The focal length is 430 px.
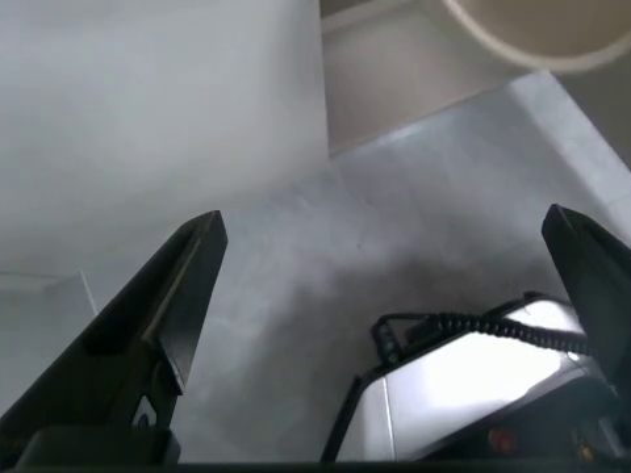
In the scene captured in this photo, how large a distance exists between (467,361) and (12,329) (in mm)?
536

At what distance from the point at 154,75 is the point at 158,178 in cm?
16.2

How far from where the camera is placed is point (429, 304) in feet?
2.343

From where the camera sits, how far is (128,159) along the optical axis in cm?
38.0

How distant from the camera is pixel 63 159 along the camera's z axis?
13.42 inches

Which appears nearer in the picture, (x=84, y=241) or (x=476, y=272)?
(x=84, y=241)

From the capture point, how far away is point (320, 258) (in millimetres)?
728

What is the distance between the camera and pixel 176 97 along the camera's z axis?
0.325m

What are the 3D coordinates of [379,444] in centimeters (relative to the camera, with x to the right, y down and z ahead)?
(6.9, 22.5, 45.2)

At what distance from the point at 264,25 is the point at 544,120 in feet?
2.134

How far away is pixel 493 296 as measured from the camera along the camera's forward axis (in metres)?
0.714

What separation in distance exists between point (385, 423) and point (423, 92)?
1.500 feet

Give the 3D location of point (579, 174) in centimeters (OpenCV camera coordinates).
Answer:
(48.0, -11.4, 73.7)

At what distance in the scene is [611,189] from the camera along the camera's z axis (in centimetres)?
73.3

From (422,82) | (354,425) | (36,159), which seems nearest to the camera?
(36,159)

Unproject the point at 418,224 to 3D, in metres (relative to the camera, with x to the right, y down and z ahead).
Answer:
(0.180, -0.022, 0.733)

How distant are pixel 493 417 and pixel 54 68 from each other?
50.2 centimetres

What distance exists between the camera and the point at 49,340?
0.591 metres

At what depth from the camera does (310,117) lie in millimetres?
455

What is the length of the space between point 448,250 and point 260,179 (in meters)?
0.354

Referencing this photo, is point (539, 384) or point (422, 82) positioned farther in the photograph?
point (422, 82)

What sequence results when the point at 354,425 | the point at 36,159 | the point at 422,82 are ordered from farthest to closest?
the point at 422,82 > the point at 354,425 > the point at 36,159

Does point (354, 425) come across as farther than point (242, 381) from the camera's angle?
No
